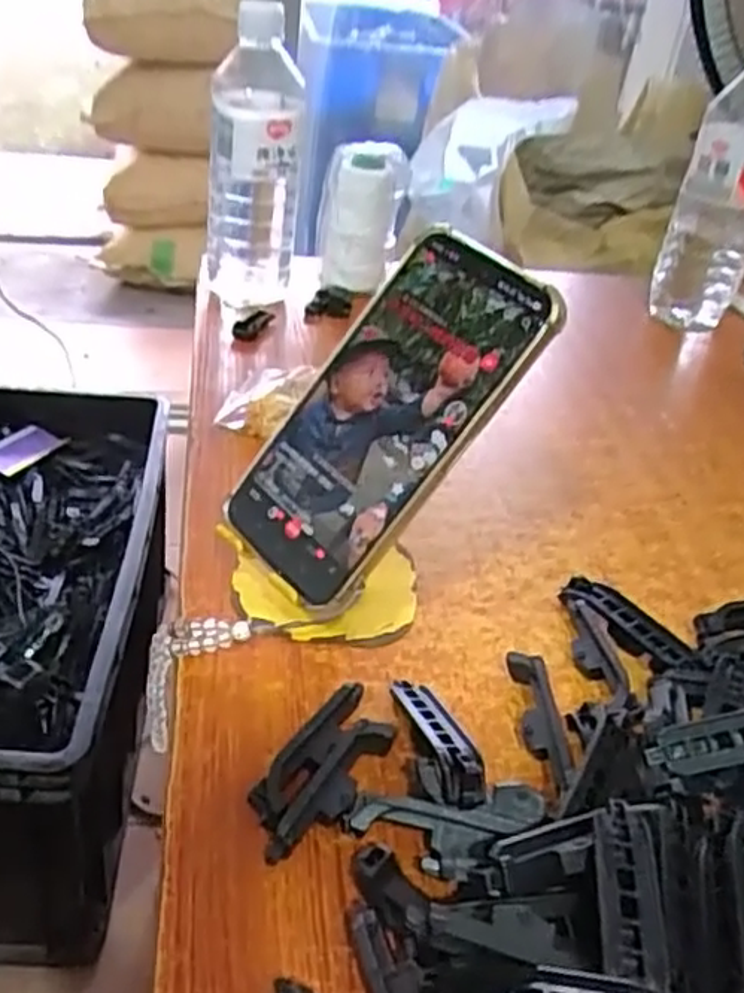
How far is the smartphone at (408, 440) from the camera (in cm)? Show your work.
Edges: (510, 262), (269, 569)
Real size across the line of sight ≈ 17.3 cm
Size in pixels = √((510 - 269)² + (569 - 262)²) = 390 px
Focal length ≈ 890 px
Depth = focal length · real size / size in pixels = 890 · 17.3 / 390 = 39.5 cm
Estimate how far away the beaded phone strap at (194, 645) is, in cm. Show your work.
Edges: (250, 621), (154, 751)
Real size across the line of sight ≈ 7.5 cm
Size in pixels = √((250 - 154)² + (751 - 621)²) = 162 px
Depth = focal length · real size / size in pixels = 890 · 7.5 / 162 = 41.2 cm
